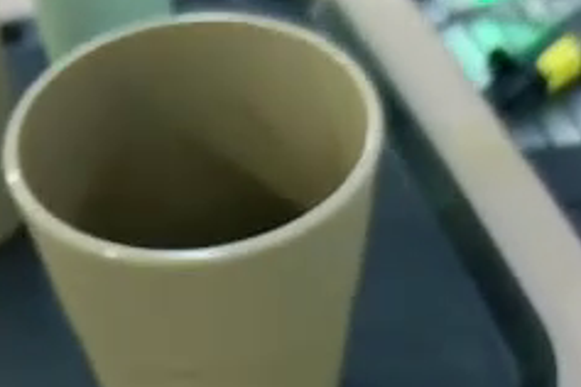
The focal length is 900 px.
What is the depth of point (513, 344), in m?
0.335
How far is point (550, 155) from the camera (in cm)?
59.4
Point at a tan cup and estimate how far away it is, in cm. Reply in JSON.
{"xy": [189, 162], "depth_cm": 25.7}
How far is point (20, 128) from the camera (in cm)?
21.1
